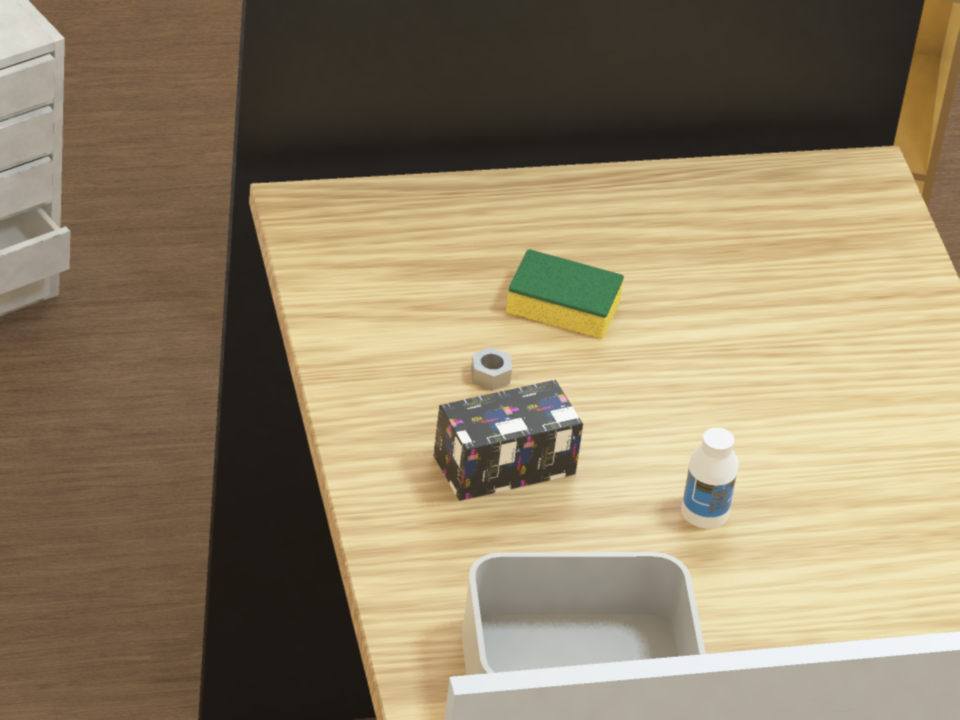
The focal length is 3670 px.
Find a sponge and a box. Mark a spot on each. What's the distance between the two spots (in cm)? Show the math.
Sponge: pixel (564, 293), depth ≈ 379.2 cm
Box: pixel (507, 439), depth ≈ 356.8 cm
Difference across the image ≈ 15.8 cm
Depth difference = 379.2 - 356.8 = 22.4 cm
Distance = √(difference across the image² + depth difference²) = √(15.8² + 22.4²) = 27.4 cm
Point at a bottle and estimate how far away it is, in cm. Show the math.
Pixel: (710, 480)
Edges: (687, 473), (734, 482)
Span in pixels = √((734 - 687)² + (482 - 473)²) = 48 px
Actual span ≈ 4.7 cm
Depth = focal length · actual span / span in pixels = 3670 · 4.7 / 48 = 359.4 cm
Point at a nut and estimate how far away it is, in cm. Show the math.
Pixel: (488, 363)
Edges: (471, 369), (511, 369)
Span in pixels = 511 - 471 = 40 px
Actual span ≈ 4.1 cm
Depth = focal length · actual span / span in pixels = 3670 · 4.1 / 40 = 376.2 cm
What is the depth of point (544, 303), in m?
3.789
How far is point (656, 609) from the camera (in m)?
3.497
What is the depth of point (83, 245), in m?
5.237
